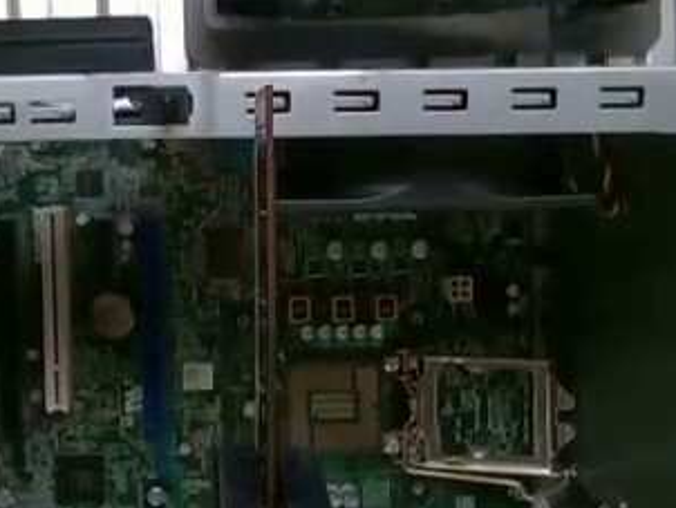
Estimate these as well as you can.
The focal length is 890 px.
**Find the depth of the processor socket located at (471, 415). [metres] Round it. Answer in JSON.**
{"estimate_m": 0.40}

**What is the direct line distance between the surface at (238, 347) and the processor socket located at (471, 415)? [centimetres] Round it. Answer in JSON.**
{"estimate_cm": 10}

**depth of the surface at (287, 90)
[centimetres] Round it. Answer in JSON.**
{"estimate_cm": 22}

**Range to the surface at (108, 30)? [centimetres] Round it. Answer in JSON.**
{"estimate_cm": 24}

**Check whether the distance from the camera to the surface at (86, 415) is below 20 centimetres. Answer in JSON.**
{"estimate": false}

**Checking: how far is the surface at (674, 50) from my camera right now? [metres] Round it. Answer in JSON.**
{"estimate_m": 0.41}

